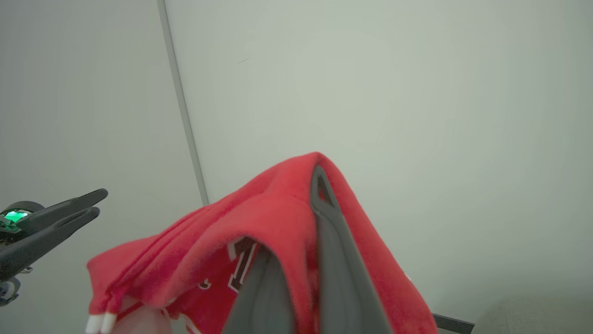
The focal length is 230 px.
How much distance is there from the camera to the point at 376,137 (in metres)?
0.567

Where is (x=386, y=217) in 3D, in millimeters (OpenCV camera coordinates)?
(240, 91, 637)

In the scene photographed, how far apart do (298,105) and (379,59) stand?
0.219m

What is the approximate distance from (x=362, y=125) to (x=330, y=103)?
3.85 inches

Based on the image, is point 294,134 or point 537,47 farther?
point 294,134

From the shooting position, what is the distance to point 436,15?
0.444 m

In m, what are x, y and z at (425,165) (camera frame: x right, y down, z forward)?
(0.303, -0.045, 0.553)

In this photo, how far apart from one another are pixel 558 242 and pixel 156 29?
1193mm

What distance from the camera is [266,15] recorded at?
580 millimetres

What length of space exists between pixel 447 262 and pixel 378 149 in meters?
0.359

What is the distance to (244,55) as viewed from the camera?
64.6cm

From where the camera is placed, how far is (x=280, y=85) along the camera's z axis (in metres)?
0.626

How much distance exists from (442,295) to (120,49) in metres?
1.154

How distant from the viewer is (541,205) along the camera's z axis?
47.9 centimetres

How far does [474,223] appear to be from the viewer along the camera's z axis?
0.556 meters

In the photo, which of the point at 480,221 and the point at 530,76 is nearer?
the point at 530,76

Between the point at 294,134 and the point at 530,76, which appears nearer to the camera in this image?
the point at 530,76

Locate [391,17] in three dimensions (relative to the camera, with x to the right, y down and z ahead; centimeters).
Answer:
(19.3, -35.0, 47.8)

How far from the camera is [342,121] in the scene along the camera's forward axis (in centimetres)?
58.6

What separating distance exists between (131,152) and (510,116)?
0.980 m

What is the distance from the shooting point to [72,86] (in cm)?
58.6
